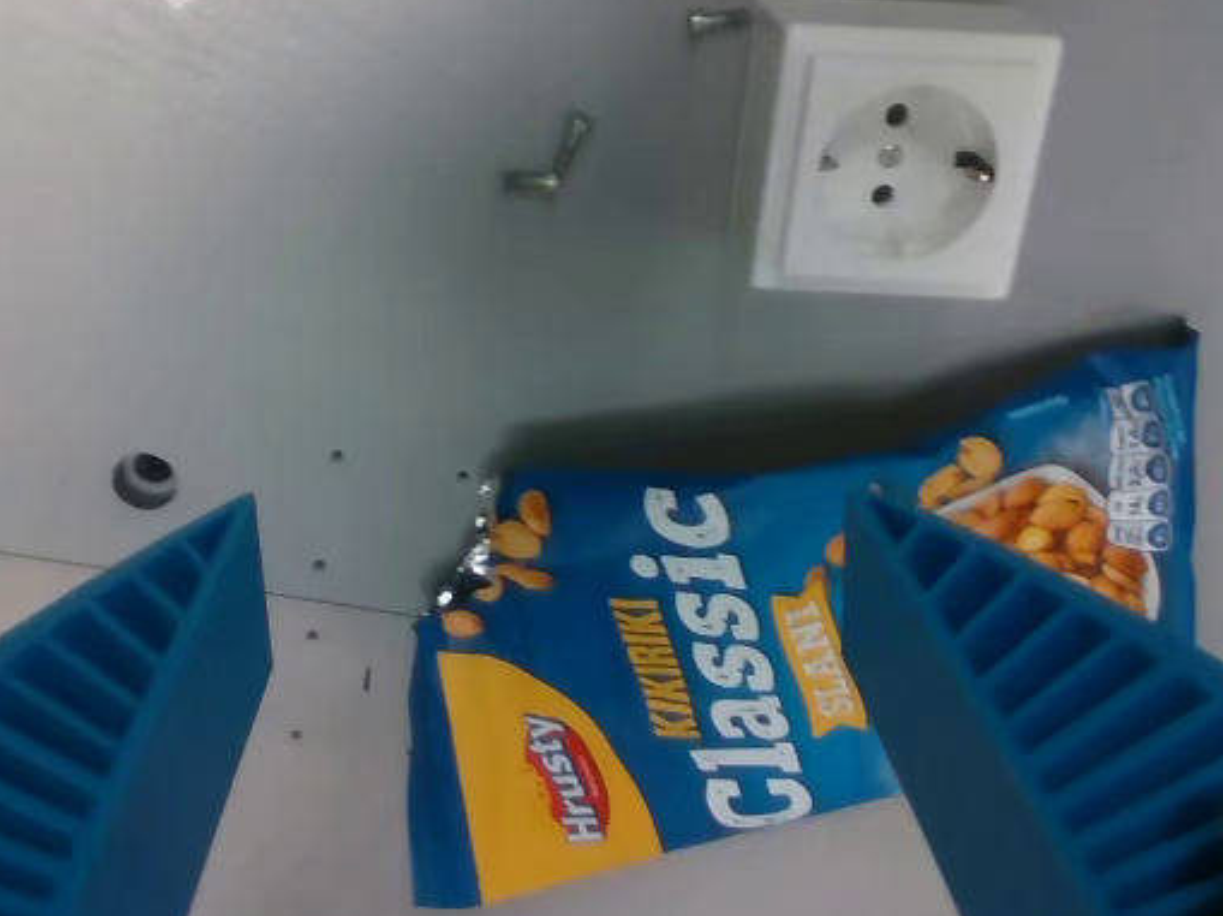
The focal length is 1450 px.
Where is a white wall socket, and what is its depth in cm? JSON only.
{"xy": [895, 126], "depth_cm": 34.5}
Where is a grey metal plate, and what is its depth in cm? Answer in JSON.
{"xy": [87, 222], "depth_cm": 38.8}
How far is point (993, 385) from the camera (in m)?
0.410
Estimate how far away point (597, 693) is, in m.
0.406
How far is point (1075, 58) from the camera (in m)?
0.372
